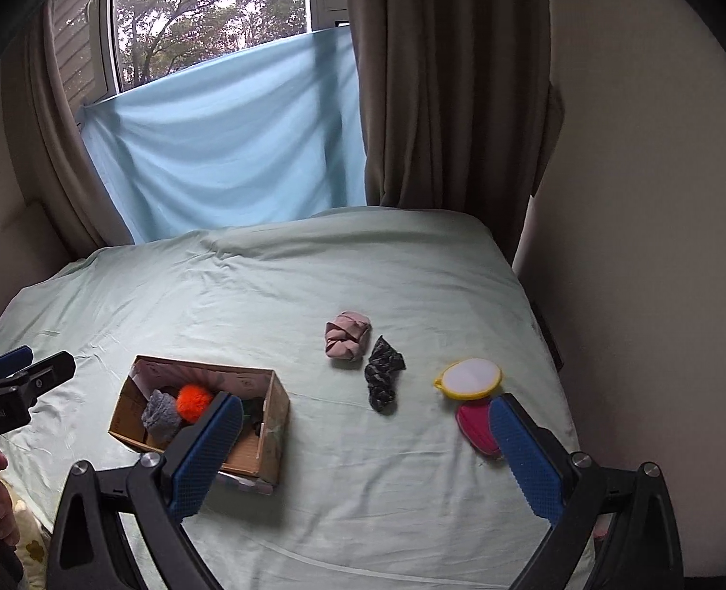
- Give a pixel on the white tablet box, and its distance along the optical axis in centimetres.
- I don't see a white tablet box.
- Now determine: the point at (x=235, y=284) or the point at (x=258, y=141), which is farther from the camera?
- The point at (x=258, y=141)
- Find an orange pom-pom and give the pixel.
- (x=193, y=401)
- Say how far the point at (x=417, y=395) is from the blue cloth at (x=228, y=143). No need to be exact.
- About 102 cm
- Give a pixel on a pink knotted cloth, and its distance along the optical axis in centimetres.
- (x=347, y=338), 53 cm
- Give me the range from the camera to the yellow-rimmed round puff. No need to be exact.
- About 44 cm
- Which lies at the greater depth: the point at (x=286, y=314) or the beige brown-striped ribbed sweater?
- This photo doesn't show any beige brown-striped ribbed sweater.
